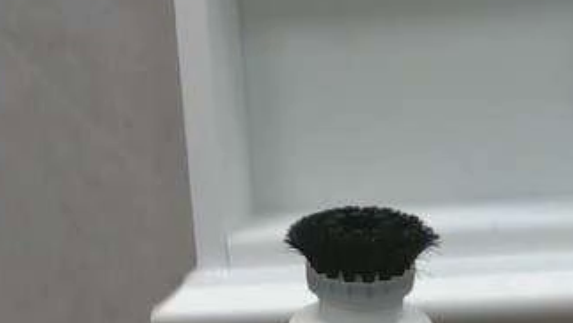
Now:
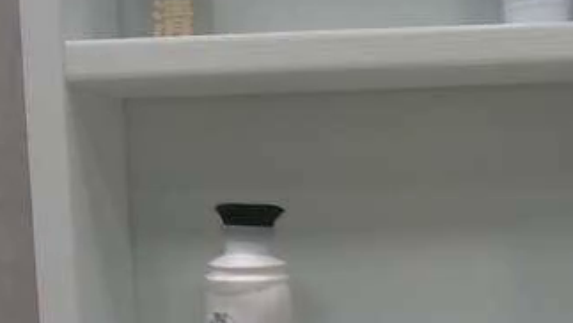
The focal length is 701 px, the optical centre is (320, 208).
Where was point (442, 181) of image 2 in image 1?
out of view
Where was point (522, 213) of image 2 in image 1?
out of view
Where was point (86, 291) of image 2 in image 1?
[215, 31]
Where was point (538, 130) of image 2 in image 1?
out of view
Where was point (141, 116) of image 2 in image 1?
out of view
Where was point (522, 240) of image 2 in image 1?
out of view
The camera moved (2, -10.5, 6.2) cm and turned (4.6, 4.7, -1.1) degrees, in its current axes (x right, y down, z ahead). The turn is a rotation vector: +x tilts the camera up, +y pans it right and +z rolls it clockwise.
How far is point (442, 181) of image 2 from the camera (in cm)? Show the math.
Match in image 1: out of view, so can't triangulate
Depth by eye ≈ 40.4 cm
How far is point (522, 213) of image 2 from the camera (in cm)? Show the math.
Match in image 1: out of view, so can't triangulate
Depth by eye ≈ 40.5 cm
